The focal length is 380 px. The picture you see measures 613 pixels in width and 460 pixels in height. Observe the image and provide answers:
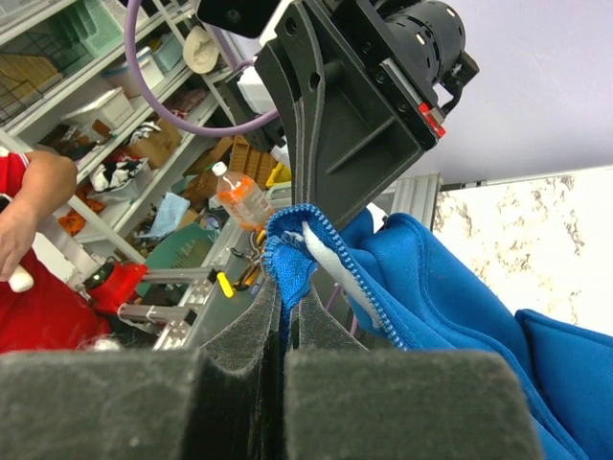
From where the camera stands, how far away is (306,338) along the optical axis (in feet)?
0.271

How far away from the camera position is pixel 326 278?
75.8 cm

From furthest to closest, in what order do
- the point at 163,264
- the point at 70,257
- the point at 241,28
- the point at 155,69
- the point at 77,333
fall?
1. the point at 155,69
2. the point at 163,264
3. the point at 70,257
4. the point at 77,333
5. the point at 241,28

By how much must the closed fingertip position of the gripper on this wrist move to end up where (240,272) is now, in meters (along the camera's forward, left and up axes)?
(0.749, 0.158, -0.076)

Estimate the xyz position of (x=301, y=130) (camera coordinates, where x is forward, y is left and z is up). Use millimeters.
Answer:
(183, 4, 50)

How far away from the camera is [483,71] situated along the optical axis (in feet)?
2.044

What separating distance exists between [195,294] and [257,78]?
624 millimetres

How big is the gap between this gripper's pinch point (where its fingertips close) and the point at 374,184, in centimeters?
6.8

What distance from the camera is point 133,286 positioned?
1.032 metres

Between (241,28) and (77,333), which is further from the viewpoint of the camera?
(77,333)

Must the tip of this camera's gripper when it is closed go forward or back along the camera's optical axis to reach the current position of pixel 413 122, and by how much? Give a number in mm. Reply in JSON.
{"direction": "forward", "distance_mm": 37}

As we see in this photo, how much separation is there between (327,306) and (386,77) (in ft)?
1.860

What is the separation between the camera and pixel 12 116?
173.5 cm

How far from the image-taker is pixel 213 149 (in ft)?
9.368

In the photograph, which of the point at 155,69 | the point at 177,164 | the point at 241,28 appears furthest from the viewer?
the point at 177,164

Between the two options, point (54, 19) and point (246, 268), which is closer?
point (246, 268)

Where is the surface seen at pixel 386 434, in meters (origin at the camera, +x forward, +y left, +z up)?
(0.029, -0.006, -0.016)

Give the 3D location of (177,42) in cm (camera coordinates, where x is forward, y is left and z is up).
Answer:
(259.5, 92.0, 132.6)

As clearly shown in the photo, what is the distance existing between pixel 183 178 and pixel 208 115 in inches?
19.44

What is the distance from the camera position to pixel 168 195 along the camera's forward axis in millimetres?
2407

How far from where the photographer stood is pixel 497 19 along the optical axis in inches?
22.01

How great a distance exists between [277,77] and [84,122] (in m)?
2.288

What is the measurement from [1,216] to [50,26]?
186.0 cm

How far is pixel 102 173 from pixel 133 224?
1.766 ft

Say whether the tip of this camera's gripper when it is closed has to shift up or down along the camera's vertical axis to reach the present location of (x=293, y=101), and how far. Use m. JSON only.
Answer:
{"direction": "up", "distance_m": 0.088}

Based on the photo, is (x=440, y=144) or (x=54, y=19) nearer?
(x=440, y=144)

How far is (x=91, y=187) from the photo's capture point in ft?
6.946
